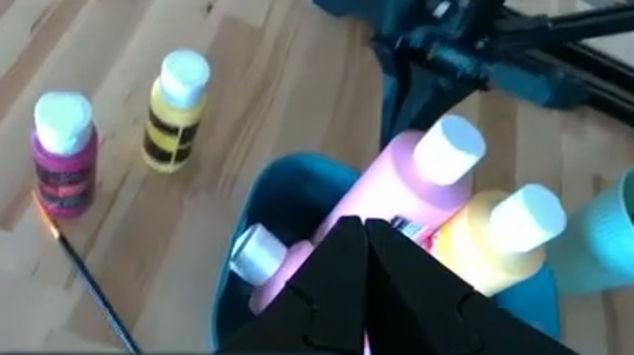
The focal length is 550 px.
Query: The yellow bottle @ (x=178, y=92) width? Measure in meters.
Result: 0.031 meters.
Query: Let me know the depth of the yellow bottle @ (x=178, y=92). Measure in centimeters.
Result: 31.1 centimeters.
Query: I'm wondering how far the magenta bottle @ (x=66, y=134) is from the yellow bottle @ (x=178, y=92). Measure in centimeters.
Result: 6.7 centimeters.
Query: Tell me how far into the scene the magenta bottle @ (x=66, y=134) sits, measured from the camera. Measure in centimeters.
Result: 27.1 centimeters.
